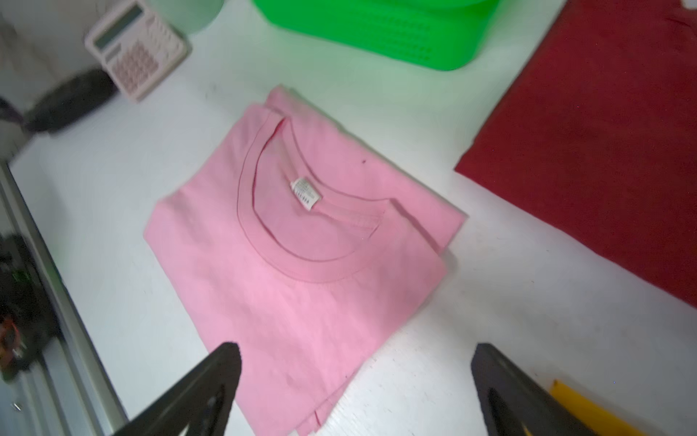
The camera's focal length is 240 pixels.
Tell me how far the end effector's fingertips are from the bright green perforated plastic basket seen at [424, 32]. 256 mm
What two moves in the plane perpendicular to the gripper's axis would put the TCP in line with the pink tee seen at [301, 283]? Left: 44 mm; down: 58 mm
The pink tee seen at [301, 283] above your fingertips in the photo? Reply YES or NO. YES
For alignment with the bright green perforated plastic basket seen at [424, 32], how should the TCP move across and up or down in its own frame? Right: 67 mm; up: 129 mm
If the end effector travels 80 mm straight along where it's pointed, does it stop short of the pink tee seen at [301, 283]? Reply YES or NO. YES
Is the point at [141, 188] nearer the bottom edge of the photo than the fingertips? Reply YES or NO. NO
